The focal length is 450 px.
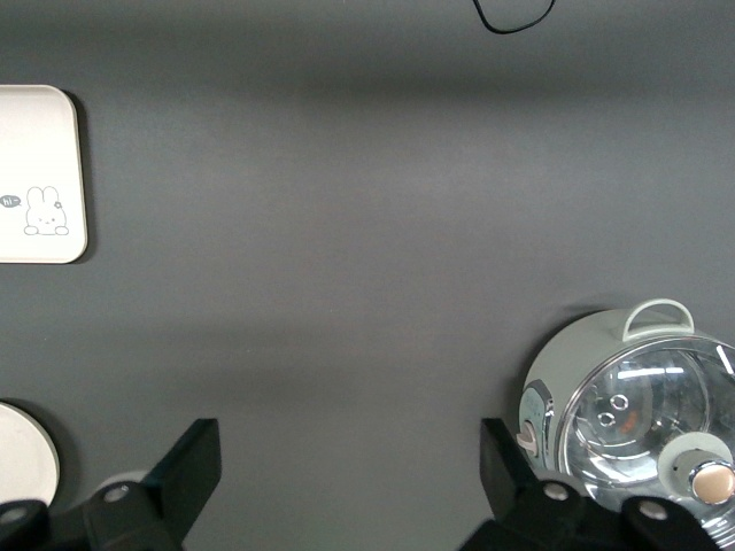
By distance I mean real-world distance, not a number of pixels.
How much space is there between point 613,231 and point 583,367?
197mm

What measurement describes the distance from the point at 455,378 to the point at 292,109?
1.335 ft

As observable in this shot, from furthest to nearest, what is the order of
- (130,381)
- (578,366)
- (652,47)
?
(130,381) > (652,47) > (578,366)

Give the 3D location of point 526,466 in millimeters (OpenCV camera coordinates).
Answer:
(42, 50, 118)

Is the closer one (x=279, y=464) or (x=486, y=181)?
(x=486, y=181)

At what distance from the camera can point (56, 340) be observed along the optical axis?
605 millimetres

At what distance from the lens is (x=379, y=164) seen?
55.9 cm

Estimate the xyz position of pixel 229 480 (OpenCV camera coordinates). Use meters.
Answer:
(-0.201, 0.289, 0.628)

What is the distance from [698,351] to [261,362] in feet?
1.697

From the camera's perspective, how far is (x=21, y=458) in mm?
620

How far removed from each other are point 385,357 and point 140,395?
1.130 ft

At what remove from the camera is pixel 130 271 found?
0.588 m

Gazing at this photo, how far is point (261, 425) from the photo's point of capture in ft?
2.015

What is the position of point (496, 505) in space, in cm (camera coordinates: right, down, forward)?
(3.7, 6.6, 12.8)

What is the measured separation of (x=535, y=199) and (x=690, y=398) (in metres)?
0.291

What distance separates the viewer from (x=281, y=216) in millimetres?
572

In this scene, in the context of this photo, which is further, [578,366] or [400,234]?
[400,234]

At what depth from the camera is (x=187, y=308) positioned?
0.593m

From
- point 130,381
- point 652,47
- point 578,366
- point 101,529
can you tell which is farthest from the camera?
point 130,381

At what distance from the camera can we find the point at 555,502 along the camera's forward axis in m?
0.103

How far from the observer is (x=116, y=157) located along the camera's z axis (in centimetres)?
56.7

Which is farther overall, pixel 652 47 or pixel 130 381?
pixel 130 381

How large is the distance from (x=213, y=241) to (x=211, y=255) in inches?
0.72
